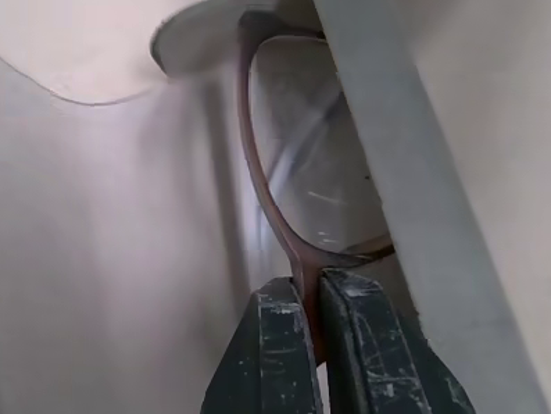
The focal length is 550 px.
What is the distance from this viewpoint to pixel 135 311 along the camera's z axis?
5.12 inches

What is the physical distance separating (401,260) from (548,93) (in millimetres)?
64

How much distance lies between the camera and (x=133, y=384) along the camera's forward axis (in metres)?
0.125

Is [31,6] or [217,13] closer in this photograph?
[217,13]

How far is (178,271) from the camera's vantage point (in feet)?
0.432

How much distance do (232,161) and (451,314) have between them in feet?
0.204

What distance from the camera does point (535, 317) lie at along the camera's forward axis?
0.393 ft

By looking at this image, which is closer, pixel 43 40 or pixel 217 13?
pixel 217 13

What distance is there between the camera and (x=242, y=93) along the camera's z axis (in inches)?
5.14

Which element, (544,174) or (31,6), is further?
(31,6)

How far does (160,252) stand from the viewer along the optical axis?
5.24 inches

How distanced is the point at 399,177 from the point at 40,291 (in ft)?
0.292

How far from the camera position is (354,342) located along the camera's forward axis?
77 millimetres

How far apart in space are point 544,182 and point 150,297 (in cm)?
9.5

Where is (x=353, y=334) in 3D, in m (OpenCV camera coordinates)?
(0.011, 0.018, 0.079)

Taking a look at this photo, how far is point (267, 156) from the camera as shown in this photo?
0.126 metres

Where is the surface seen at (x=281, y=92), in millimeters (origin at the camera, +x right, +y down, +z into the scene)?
(1, -27, 130)

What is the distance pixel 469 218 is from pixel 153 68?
0.089 meters

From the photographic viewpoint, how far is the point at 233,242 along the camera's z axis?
0.426 ft

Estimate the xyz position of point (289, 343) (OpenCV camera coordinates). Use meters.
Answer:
(0.002, 0.019, 0.076)

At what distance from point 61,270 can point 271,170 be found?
5.7cm
